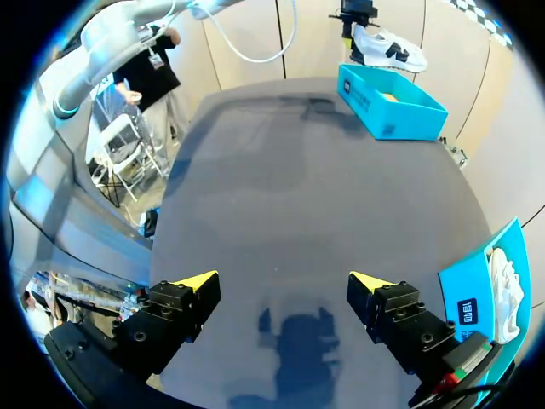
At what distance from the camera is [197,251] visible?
34.2 centimetres

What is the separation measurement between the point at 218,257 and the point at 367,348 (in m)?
0.335

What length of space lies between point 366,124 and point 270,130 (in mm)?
312

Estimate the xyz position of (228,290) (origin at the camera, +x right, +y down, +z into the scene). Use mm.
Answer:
(-103, 151, 298)

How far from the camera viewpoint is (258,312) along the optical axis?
276 millimetres

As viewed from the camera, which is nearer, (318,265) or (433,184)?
(318,265)

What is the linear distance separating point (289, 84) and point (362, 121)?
0.431 m

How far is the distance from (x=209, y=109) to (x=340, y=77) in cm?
58.1

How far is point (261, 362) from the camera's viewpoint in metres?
0.226

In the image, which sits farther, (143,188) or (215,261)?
(143,188)

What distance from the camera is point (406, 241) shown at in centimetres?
31.0

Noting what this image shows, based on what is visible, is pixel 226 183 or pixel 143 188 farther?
pixel 143 188

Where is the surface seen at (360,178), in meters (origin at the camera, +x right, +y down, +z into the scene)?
(0.183, -0.074, 0.399)

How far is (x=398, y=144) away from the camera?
1.492 feet

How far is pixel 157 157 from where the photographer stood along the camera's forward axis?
3.745ft

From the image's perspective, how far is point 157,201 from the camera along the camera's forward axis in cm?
142.7

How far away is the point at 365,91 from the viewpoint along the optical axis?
42.6 cm

